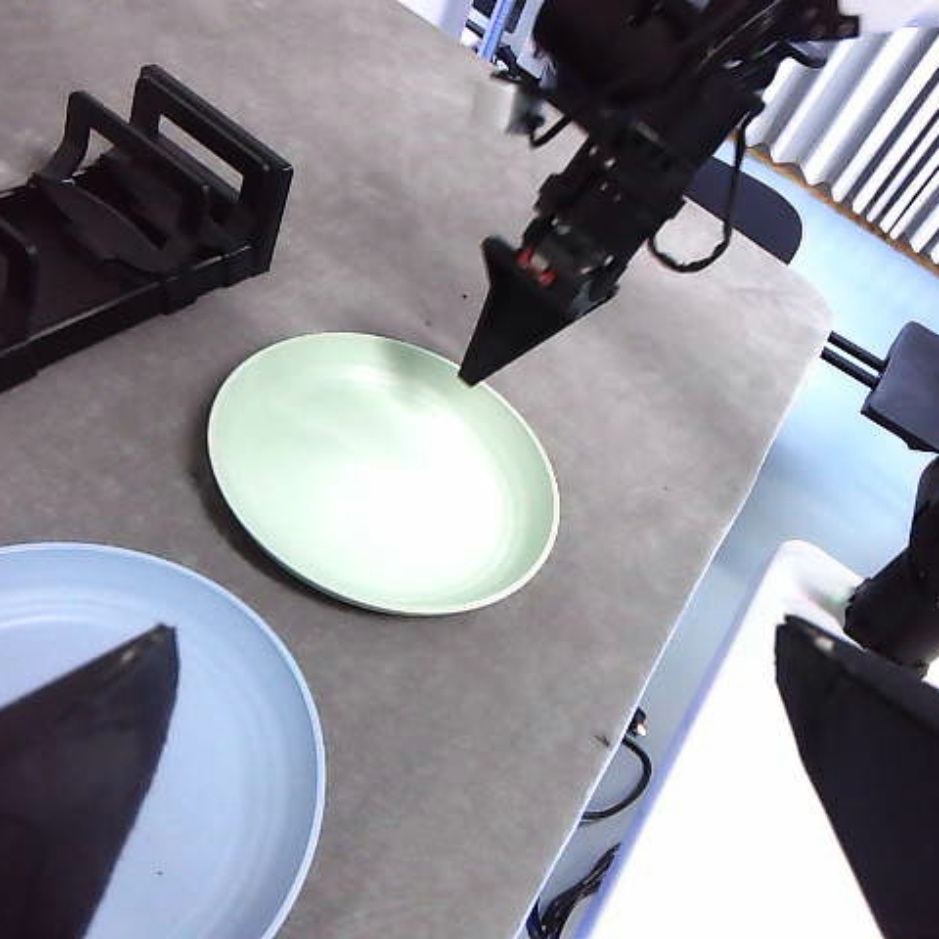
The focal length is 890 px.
- If the blue plate at x=225, y=734 were pushed sideways toward the image's middle, would it go left or right?
- right
- As a diptych made by cutting this image in two, which panel omits the part of the blue plate at x=225, y=734, left or right?
- right
